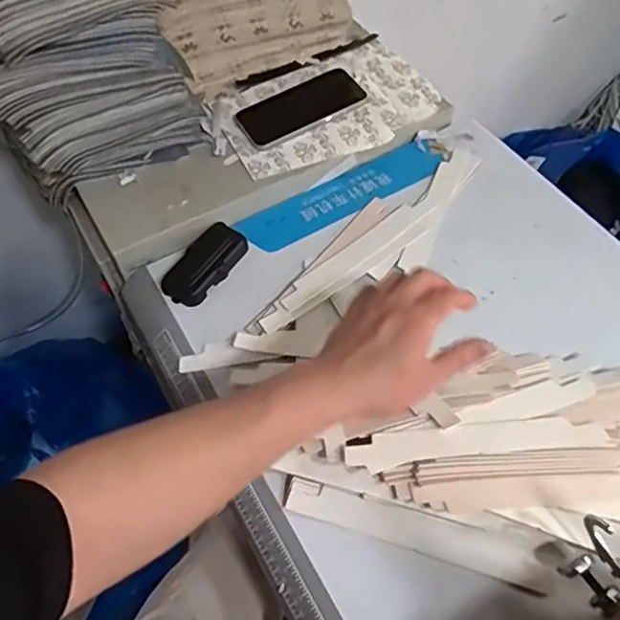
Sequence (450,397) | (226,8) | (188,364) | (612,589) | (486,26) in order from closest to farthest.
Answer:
(612,589) → (450,397) → (188,364) → (226,8) → (486,26)

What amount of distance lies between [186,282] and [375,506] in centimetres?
30.4

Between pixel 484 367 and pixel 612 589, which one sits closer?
pixel 612 589

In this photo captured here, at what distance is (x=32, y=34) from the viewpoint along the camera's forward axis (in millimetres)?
521

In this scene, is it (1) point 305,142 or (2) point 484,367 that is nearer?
(2) point 484,367

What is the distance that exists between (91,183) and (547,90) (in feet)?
4.60

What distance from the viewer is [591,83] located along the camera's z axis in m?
1.61

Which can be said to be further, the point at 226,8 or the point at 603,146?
the point at 603,146

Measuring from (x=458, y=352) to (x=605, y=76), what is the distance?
153.7 centimetres

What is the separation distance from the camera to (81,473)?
35.2 cm

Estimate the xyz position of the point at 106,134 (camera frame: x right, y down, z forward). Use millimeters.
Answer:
(-227, -196, 625)

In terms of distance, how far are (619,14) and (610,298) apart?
123.8 centimetres

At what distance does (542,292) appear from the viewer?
619 millimetres

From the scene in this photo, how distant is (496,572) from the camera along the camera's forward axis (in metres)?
0.46

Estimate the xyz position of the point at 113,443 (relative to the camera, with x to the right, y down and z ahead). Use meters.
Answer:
(-0.130, 0.088, 0.370)

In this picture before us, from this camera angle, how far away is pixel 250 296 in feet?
2.04

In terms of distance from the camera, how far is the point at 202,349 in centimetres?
59.0

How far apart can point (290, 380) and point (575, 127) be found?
1.57 meters

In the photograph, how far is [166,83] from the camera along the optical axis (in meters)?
0.63

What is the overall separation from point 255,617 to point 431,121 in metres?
0.62

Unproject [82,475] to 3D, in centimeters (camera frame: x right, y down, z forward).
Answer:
(-14.3, 10.4, 35.2)

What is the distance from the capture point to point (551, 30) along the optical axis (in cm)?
135.3

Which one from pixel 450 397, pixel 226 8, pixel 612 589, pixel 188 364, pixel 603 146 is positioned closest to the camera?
pixel 612 589
